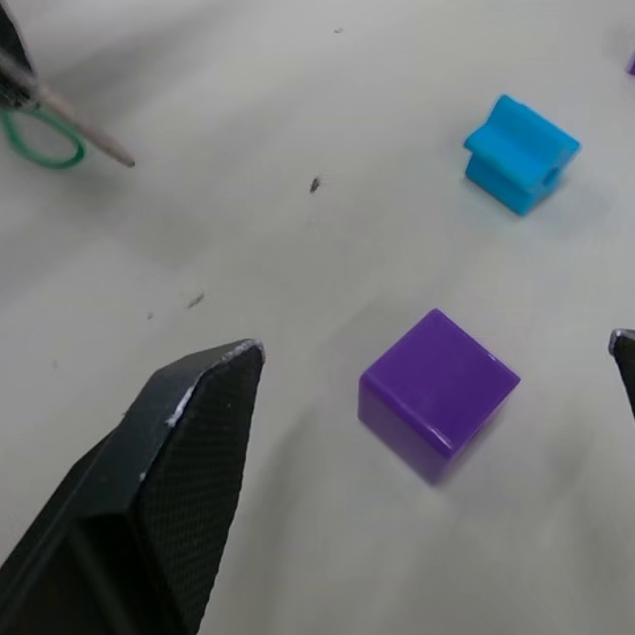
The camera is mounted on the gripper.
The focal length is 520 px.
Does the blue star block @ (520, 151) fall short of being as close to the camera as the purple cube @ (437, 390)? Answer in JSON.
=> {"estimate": "yes"}
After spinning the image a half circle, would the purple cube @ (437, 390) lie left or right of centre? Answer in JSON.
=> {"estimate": "left"}
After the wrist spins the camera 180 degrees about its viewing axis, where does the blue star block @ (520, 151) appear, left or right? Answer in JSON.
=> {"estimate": "left"}
